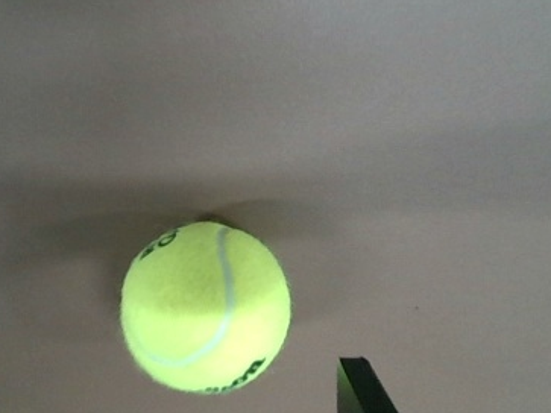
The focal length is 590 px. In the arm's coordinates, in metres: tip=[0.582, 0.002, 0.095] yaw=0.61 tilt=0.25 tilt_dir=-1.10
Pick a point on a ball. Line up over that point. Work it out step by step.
Ball: pixel (207, 307)
Where the gripper would land: (177, 272)
Gap right in the image ≈ 0.011 m
Gap up in the image ≈ -0.008 m
Image right, in the arm's axes = (cos(yaw), sin(yaw)) = (cos(0.61), sin(0.61)) = (0.820, 0.573)
Image up, in the arm's axes = (-sin(yaw), cos(yaw)) = (-0.573, 0.820)
Move = gap right × image right + gap up × image up = 0.011 × (0.820, 0.573) + (-0.008) × (-0.573, 0.820) = (0.014, 0.000) m
Goal = tip + move = (0.582, 0.002) + (0.014, 0.000) = (0.596, 0.002) m
Length of the move = √(0.014² + 0.000²) = 0.014 m
Already lined up (within 0.02 m)? 0.014 < 0.02, so yes
